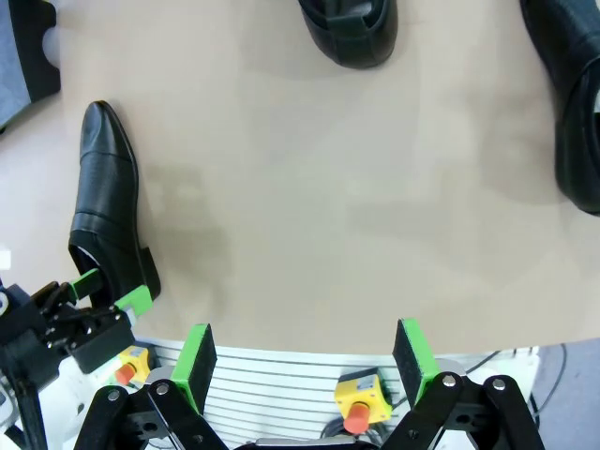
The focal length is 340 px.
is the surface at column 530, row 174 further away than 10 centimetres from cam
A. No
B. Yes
B. Yes
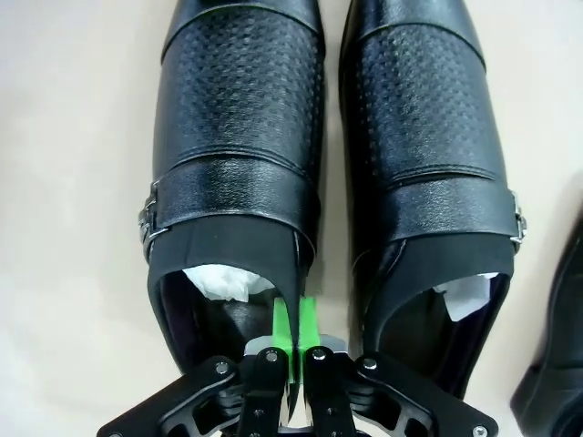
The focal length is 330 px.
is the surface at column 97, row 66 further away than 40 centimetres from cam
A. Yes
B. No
B. No
